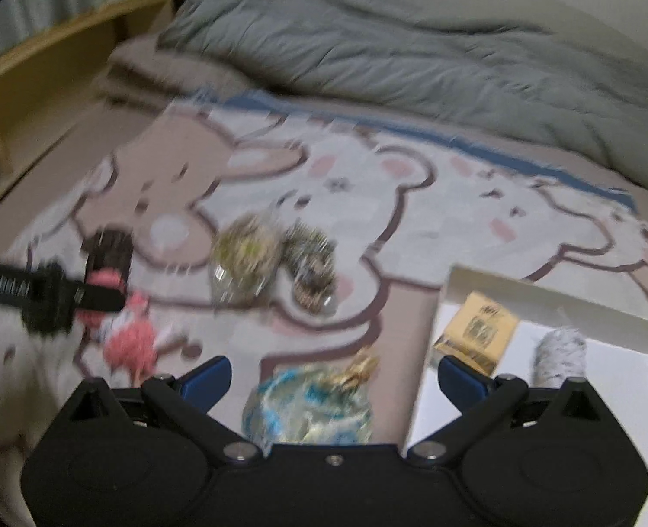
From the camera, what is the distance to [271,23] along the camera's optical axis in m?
0.59

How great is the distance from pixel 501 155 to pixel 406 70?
0.916 feet

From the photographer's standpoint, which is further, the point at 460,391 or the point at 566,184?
the point at 566,184

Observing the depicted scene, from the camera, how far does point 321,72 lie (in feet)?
2.02

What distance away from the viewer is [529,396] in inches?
2.91

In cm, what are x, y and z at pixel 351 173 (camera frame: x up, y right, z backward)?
(12.4, 3.8, -42.9)

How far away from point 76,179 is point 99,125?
0.24m

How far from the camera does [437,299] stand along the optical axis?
298mm

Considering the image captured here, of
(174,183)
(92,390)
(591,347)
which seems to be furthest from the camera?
(174,183)

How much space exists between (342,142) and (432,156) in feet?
0.46

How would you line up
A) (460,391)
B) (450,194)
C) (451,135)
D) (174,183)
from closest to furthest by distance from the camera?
(460,391) < (450,194) < (174,183) < (451,135)

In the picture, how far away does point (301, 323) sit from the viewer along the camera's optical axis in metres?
0.28

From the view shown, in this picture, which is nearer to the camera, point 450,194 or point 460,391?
point 460,391

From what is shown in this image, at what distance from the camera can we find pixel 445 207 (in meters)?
0.39

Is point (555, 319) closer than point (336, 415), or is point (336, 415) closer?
point (336, 415)

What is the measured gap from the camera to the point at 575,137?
51.7 cm

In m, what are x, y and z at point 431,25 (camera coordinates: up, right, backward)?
(0.703, 0.302, -0.712)

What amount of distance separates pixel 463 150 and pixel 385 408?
450 mm

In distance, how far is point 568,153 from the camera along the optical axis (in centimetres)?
53.7

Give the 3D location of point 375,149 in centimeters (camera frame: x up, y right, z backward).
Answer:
(17.5, 7.8, -46.7)

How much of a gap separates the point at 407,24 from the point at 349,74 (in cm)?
34.9

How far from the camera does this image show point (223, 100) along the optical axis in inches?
24.73

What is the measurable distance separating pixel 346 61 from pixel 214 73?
0.30 m
